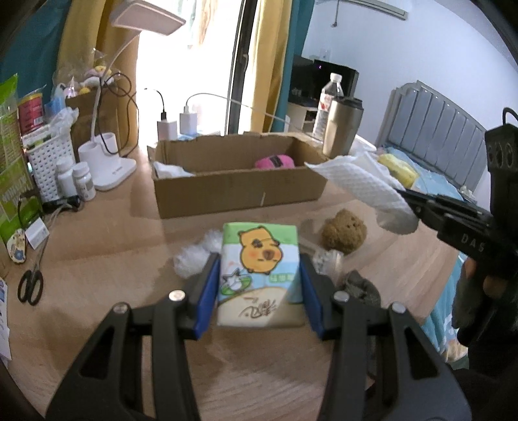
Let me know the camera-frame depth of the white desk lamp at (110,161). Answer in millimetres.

Approx. 298 millimetres

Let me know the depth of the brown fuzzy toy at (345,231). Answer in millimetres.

Approx. 237 millimetres

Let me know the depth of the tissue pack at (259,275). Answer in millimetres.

Approx. 101 millimetres

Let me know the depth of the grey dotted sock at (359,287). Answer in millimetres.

Approx. 183 millimetres

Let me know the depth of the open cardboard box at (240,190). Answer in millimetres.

Approx. 255 millimetres

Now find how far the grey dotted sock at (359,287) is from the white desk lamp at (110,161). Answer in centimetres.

Approx. 45 centimetres

